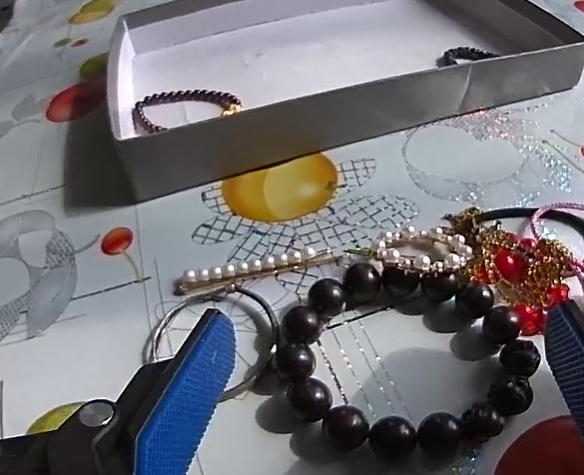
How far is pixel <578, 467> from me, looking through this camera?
12.7 cm.
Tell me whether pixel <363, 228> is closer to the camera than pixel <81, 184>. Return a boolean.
True
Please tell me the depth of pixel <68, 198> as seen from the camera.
24.7 cm.
